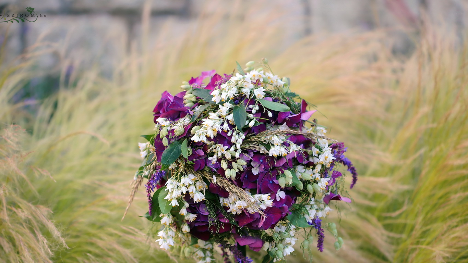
> The purple flower spike at (152, 185) width?
0.014 meters
> length the green leaf at (274, 105) please
0.044 meters
